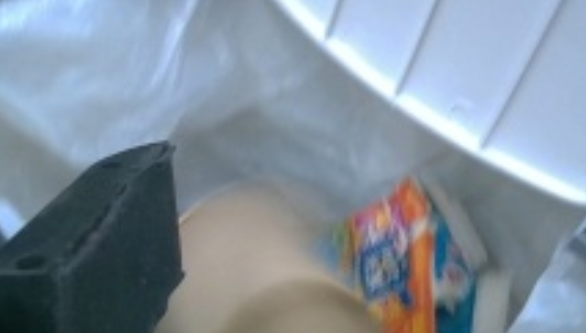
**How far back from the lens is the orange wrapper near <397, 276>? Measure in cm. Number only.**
23.1

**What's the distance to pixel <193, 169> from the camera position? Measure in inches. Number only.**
9.8

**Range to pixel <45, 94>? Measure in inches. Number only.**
7.4

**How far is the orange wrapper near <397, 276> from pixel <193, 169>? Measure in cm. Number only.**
9.2

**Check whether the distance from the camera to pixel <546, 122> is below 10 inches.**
yes

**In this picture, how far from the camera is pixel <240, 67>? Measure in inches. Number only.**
9.1

